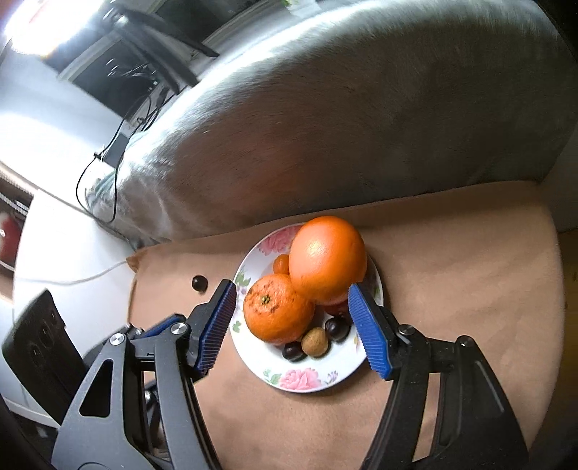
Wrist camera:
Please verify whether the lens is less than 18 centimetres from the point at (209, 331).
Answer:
Yep
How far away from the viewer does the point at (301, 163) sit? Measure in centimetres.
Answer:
~18.0 centimetres
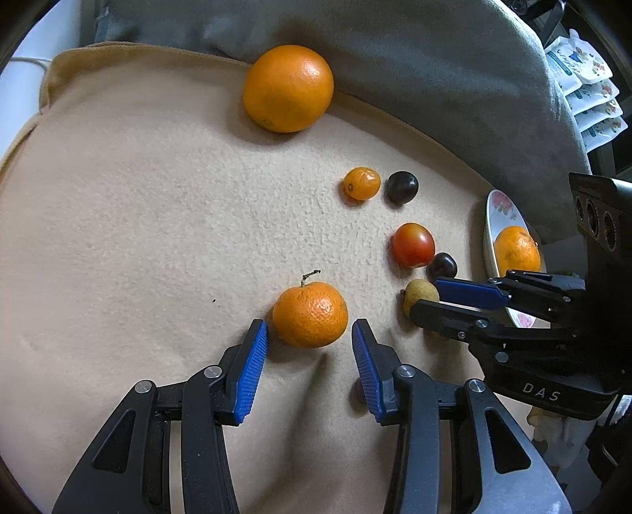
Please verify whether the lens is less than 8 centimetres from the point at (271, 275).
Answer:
Nope
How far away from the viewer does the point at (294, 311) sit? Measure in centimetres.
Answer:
~10.7 centimetres
